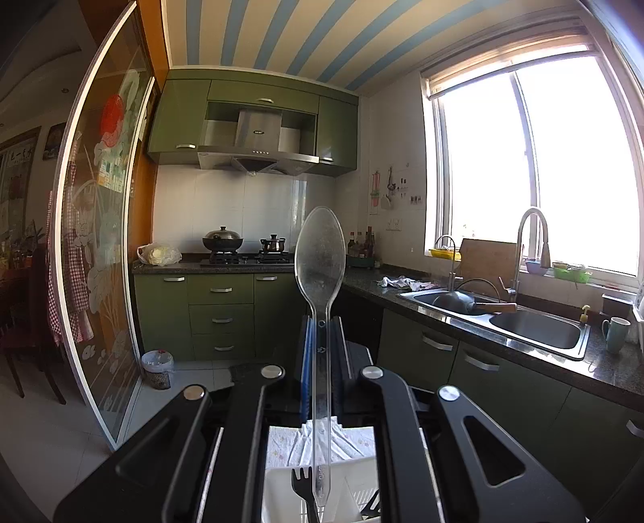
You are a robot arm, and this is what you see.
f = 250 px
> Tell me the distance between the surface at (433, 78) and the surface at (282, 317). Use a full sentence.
The segment joining the surface at (433, 78) and the surface at (282, 317) has a length of 217.2 centimeters.
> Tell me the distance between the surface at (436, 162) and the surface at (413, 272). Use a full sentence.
The segment joining the surface at (436, 162) and the surface at (413, 272) has a length of 78.1 centimeters.
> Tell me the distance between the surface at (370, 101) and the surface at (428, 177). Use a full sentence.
The segment joining the surface at (370, 101) and the surface at (428, 177) has a length of 108.7 centimeters.
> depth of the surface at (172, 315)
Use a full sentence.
The camera sees the surface at (172, 315) at a depth of 148.3 centimeters.
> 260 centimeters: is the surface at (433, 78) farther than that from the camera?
no
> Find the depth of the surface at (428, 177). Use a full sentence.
The surface at (428, 177) has a depth from the camera of 145.9 centimeters.
